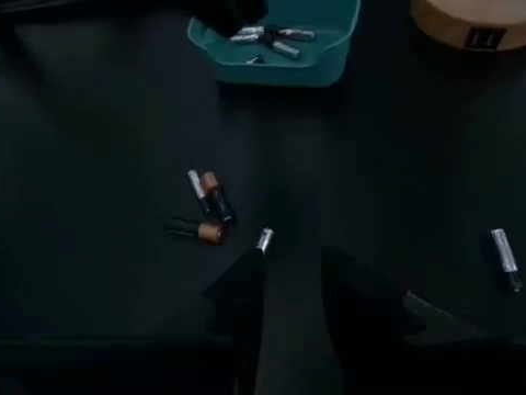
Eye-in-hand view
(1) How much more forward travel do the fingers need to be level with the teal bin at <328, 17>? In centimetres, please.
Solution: 31.1 centimetres
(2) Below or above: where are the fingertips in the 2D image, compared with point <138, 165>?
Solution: below
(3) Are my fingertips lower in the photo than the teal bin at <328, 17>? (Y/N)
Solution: Y
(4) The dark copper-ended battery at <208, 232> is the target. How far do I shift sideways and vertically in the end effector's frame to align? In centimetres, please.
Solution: left: 4.8 centimetres and down: 7.2 centimetres
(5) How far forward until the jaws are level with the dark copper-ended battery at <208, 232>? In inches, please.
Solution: 6.6 inches
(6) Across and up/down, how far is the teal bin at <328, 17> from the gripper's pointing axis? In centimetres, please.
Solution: right: 6.5 centimetres and up: 10.3 centimetres
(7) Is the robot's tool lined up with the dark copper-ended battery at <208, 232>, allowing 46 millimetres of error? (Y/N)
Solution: N
